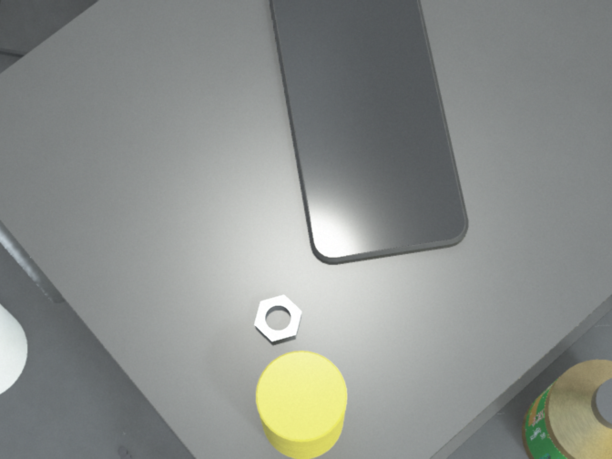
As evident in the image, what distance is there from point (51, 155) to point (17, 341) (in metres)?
0.294

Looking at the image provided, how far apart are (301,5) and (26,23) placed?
41.5cm

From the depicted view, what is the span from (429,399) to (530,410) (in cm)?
30.5

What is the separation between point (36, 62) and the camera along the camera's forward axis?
56.7 cm

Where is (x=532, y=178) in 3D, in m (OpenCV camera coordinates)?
(0.109, -0.025, 0.545)

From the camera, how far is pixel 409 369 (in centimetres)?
51.5

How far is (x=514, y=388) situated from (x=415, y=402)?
0.317 metres

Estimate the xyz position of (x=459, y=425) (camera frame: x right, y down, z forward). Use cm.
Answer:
(6.9, 8.9, 50.7)

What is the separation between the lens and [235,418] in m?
0.508

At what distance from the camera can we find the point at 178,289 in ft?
1.732

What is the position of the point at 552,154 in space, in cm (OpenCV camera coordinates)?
(12.0, -3.7, 54.8)

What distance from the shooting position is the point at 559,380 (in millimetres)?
724

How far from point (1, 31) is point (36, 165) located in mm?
399

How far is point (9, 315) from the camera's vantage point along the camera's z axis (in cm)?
80.6

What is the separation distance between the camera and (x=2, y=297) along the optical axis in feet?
2.778

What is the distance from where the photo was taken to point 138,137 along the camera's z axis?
0.553 metres

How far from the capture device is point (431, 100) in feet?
1.801
